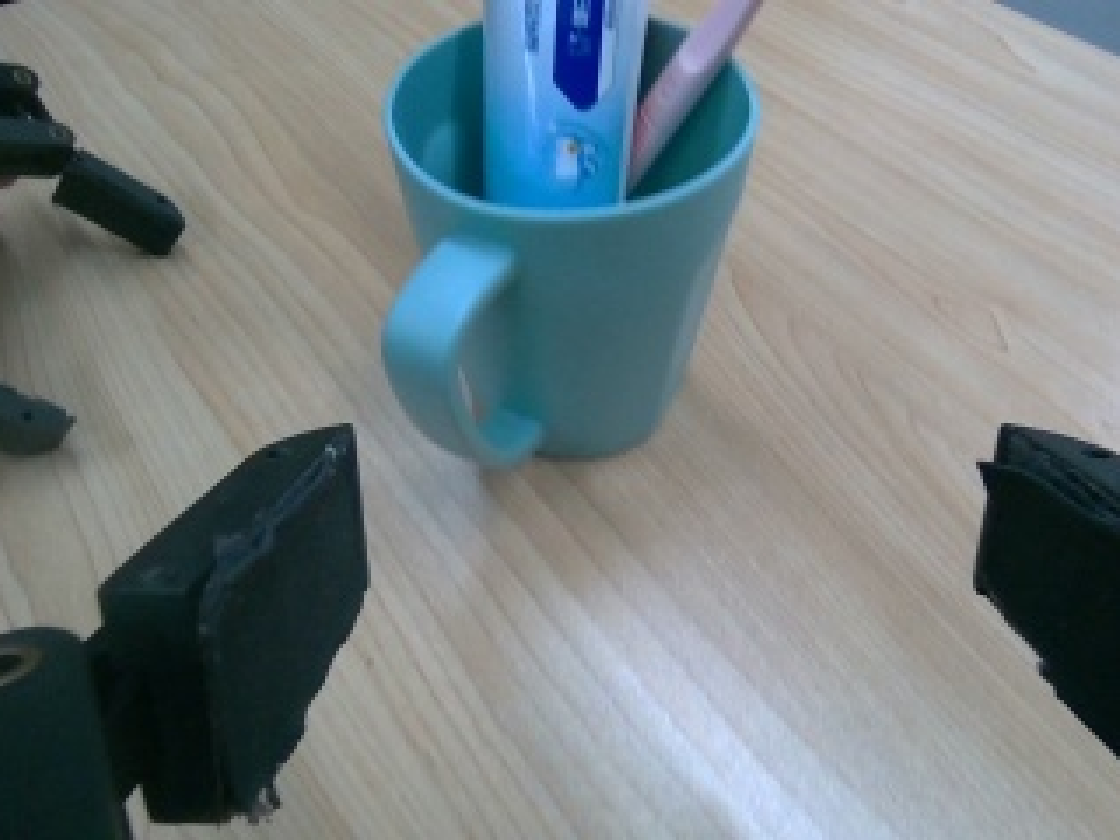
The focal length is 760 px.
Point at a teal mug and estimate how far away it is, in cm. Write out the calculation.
Pixel: (547, 316)
Opposite edges: (416, 236), (711, 280)
Size in the image = sqrt((711 - 416)**2 + (280 - 236)**2) = 298 px
Physical size ~ 7.1 cm
Distance = focal length * physical size / size in the image = 760 * 7.1 / 298 = 18.1 cm
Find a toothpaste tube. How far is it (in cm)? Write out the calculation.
Pixel: (561, 71)
Opposite edges: (488, 103), (635, 103)
Size in the image = 635 - 488 = 147 px
Physical size ~ 3.5 cm
Distance = focal length * physical size / size in the image = 760 * 3.5 / 147 = 18.1 cm
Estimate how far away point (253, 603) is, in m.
0.067
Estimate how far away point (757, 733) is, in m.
0.190
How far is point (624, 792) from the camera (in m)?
0.182
